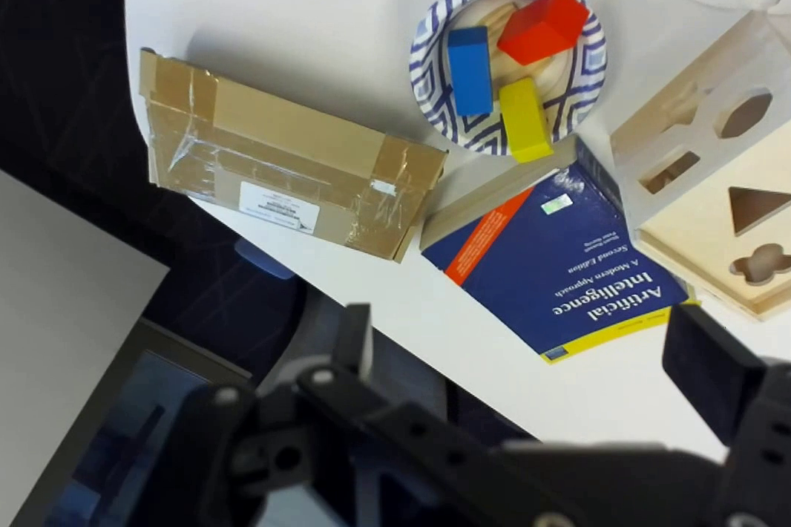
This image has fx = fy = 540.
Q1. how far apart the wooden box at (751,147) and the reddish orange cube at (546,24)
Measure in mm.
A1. The vector from the wooden box at (751,147) to the reddish orange cube at (546,24) has a length of 151mm.

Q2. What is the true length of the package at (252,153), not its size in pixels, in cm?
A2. At its longest, the package at (252,153) measures roughly 24.9cm.

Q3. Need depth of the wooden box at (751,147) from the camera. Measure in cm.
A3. The wooden box at (751,147) has a depth from the camera of 34.2cm.

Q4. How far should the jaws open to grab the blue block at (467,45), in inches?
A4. The blue block at (467,45) is approximately 1.1in in width.

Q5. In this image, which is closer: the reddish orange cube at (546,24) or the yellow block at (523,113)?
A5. Of the two, the reddish orange cube at (546,24) and the yellow block at (523,113), the one nearest the camera is the reddish orange cube.

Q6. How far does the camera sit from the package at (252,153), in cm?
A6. The package at (252,153) lies at roughly 47.5cm from the camera.

